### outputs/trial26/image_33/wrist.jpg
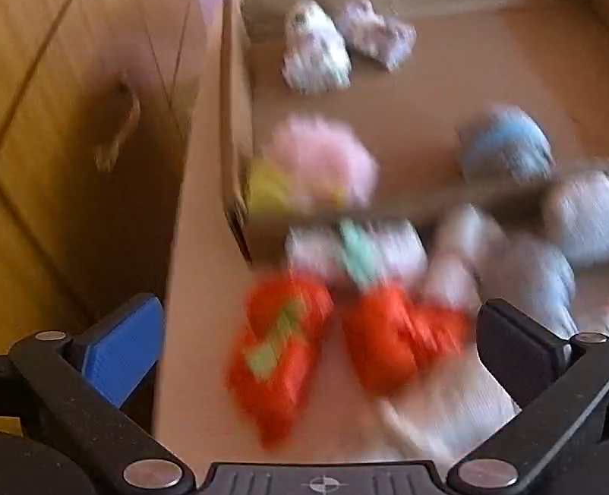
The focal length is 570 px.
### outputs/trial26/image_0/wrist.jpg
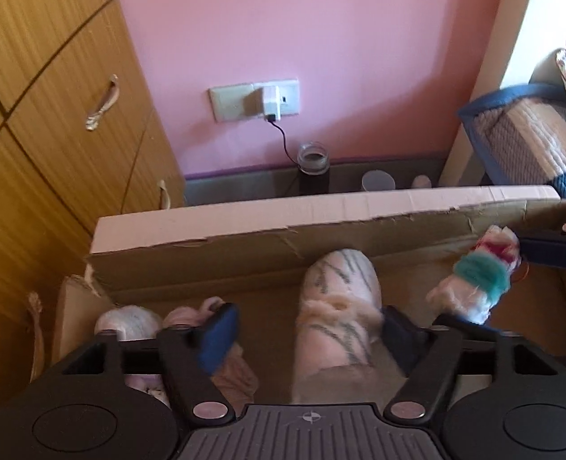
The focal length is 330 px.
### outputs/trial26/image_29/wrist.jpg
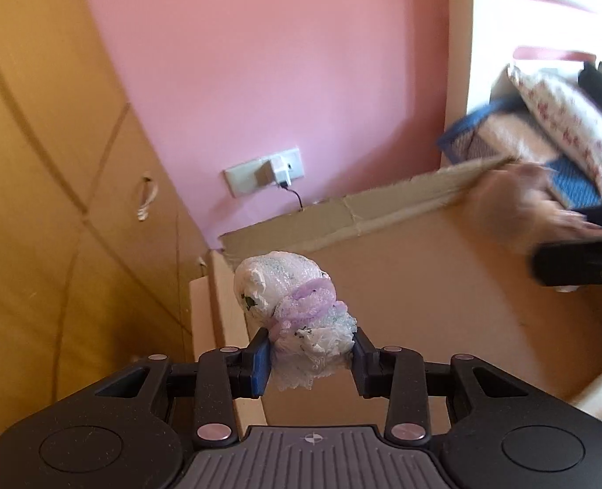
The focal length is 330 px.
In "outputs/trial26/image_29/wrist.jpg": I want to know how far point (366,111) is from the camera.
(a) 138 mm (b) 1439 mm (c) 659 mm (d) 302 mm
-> c
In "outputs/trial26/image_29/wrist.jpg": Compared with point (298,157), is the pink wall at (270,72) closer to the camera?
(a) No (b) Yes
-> b
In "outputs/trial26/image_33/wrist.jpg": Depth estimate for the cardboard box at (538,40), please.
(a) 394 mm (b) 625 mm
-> a
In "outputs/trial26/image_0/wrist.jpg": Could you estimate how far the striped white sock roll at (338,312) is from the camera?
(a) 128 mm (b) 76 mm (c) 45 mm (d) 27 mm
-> a
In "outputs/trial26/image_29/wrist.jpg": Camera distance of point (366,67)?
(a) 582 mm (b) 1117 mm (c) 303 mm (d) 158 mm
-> a
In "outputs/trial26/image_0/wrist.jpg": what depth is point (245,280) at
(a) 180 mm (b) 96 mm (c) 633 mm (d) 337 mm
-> a
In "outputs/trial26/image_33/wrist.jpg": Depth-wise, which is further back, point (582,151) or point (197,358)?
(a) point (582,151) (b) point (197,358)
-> a
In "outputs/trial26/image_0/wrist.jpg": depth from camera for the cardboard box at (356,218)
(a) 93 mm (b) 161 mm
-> b
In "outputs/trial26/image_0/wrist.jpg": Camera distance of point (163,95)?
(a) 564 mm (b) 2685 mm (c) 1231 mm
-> a
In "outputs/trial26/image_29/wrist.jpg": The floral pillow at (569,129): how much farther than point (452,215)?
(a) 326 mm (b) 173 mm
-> b
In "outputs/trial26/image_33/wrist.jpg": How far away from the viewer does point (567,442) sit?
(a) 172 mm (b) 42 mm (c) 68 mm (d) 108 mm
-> c
